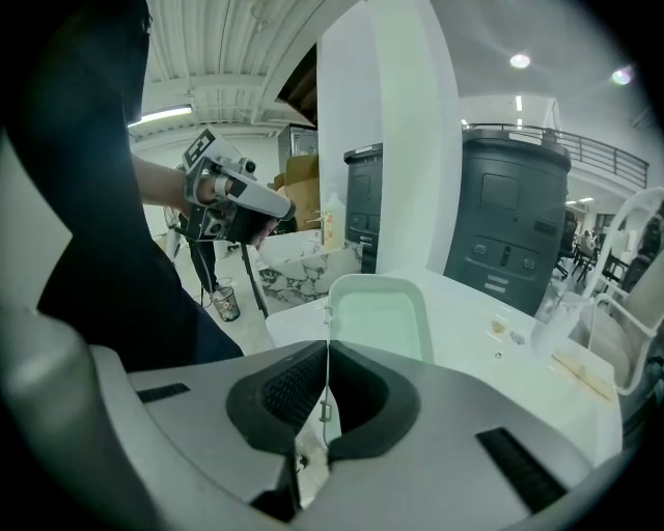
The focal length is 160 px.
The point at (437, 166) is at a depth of 34.6 centimeters.
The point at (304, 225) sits 144.6 centimeters from the camera.
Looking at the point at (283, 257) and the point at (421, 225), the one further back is the point at (283, 257).
